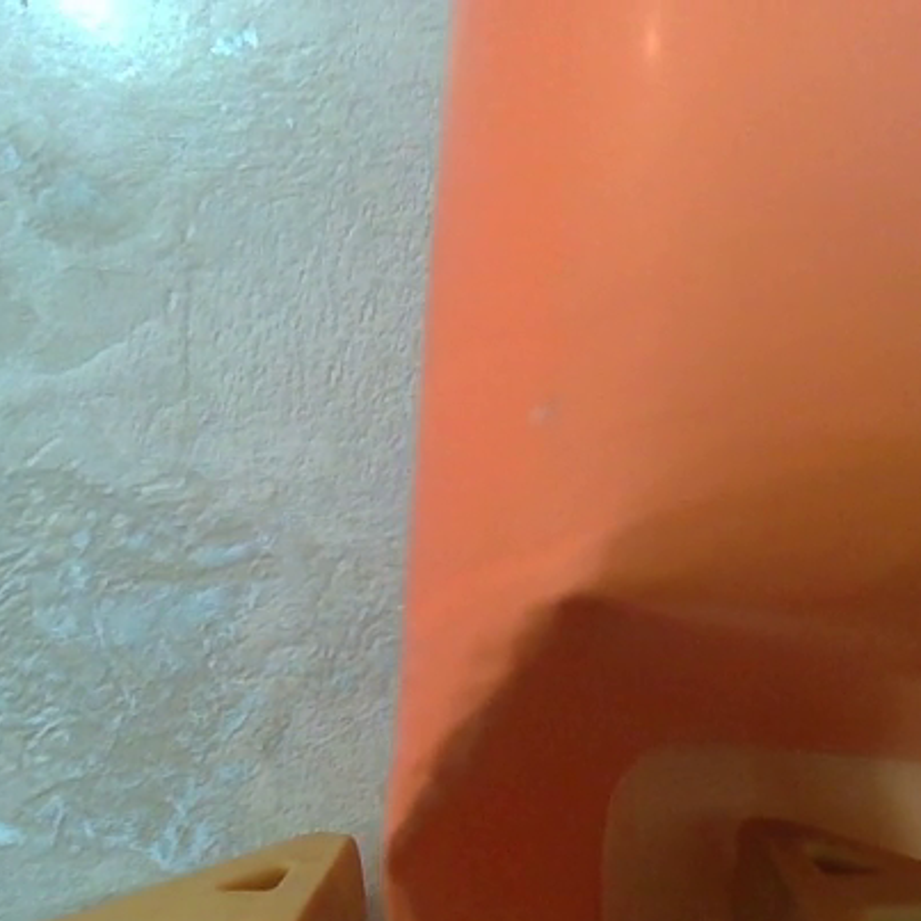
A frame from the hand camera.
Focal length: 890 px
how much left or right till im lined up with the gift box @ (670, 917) For the gift box @ (670, 917): 0.5 in right.
